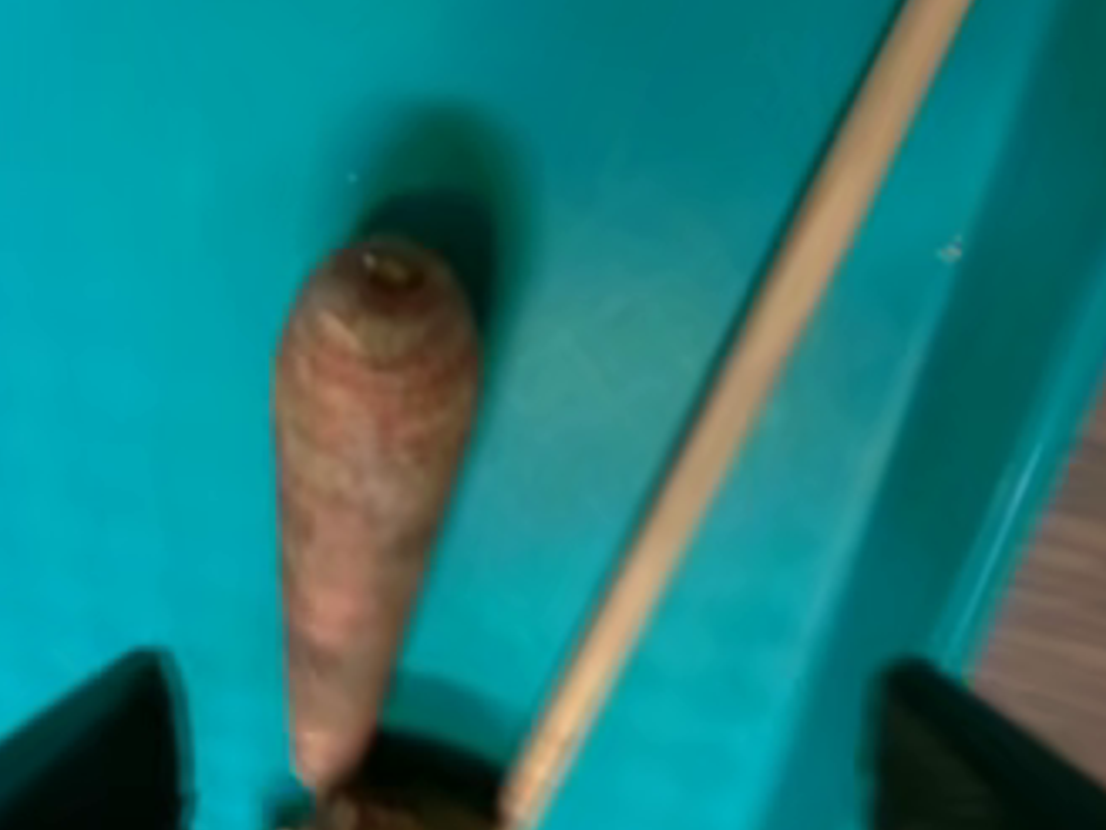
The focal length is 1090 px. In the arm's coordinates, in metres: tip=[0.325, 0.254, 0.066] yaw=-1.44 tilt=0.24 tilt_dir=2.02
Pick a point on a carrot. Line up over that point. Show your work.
Carrot: at (378, 351)
Going straight down, the gripper lands at: (631, 344)
Error right in the picture: about -0.026 m
Error up in the picture: about 0.010 m
Picture right, in the arm's axes = (cos(yaw), sin(yaw)) = (cos(-1.44), sin(-1.44)) = (0.130, -0.991)
Picture up, in the arm's axes = (-sin(yaw), cos(yaw)) = (0.991, 0.130)
Move = error right * picture right + error up * picture up = -0.026 * (0.130, -0.991) + 0.010 * (0.991, 0.130) = (0.007, 0.027) m
New position = tip + move = (0.325, 0.254) + (0.007, 0.027) = (0.332, 0.281) m
Length of the move = sqrt(0.007^2 + 0.027^2) = 0.028 m
Lined up before the move (within 0.02 m)? 0.028 >= 0.02, so no
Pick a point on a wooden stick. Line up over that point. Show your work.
Wooden stick: at (902, 75)
Going straight down, the gripper lands at: (631, 344)
Error right in the picture: about 0.030 m
Error up in the picture: about 0.040 m
Picture right, in the arm's axes = (cos(yaw), sin(yaw)) = (cos(-1.44), sin(-1.44)) = (0.130, -0.991)
Picture up, in the arm's axes = (-sin(yaw), cos(yaw)) = (0.991, 0.130)
Move = error right * picture right + error up * picture up = 0.030 * (0.130, -0.991) + 0.040 * (0.991, 0.130) = (0.044, -0.025) m
New position = tip + move = (0.325, 0.254) + (0.044, -0.025) = (0.369, 0.229) m
Length of the move = sqrt(0.044^2 + (-0.025)^2) = 0.051 m
Lined up before the move (within 0.02 m)? 0.051 >= 0.02, so no
